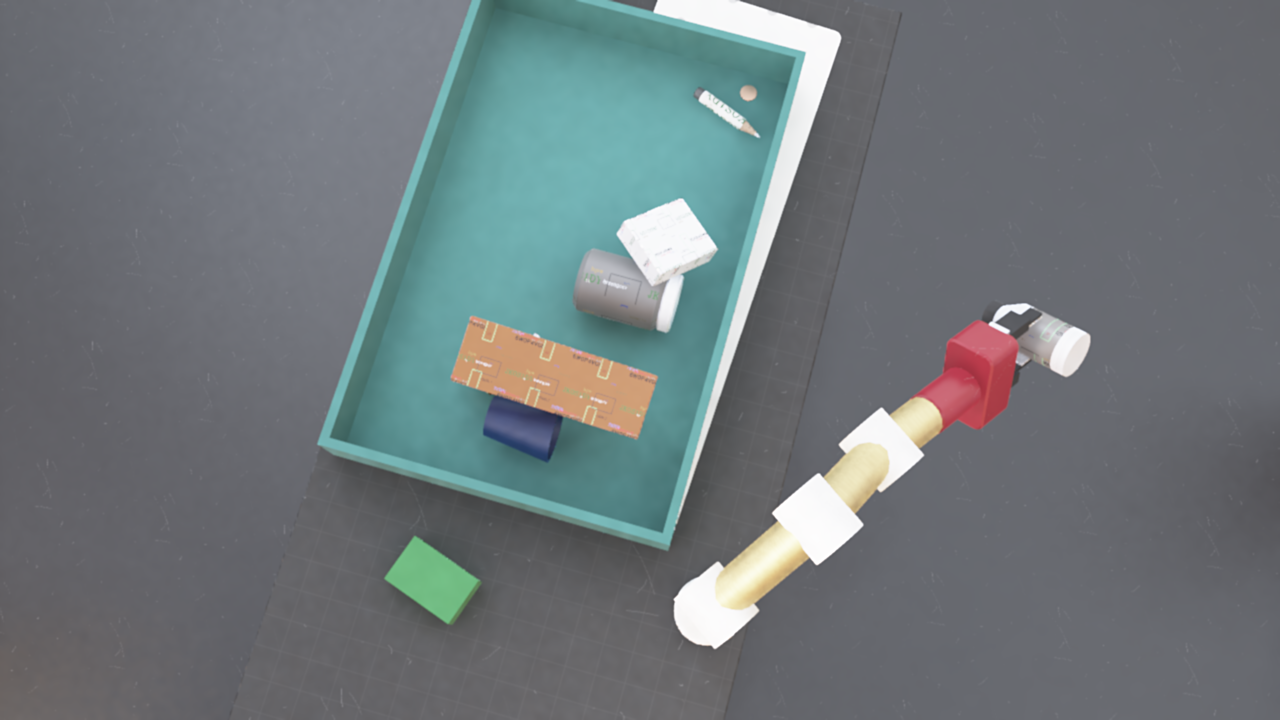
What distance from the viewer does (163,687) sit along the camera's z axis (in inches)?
79.06

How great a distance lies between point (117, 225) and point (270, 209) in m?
0.266

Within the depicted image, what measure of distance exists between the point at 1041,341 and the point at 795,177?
36.4 centimetres

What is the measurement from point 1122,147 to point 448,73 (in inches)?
51.41

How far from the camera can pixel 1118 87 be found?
88.18 inches

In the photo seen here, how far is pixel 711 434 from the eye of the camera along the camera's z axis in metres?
1.451

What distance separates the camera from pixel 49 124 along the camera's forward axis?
2.231 m

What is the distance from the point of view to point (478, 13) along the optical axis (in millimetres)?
1501

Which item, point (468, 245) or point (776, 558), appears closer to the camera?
point (776, 558)

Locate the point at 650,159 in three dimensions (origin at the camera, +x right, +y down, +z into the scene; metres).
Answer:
(0.013, -0.243, 1.525)

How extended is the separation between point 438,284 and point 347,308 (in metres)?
0.711

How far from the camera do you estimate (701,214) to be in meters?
1.509

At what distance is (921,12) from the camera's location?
2275 millimetres

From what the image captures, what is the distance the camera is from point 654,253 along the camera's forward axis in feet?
4.571

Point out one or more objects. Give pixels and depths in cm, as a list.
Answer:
- block (433, 580): 138.3 cm
- cup (523, 427): 138.7 cm

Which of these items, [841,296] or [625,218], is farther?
[841,296]

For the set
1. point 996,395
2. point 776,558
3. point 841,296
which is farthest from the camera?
point 841,296

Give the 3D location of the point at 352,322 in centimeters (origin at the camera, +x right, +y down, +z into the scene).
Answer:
(-49.1, -6.4, 214.5)
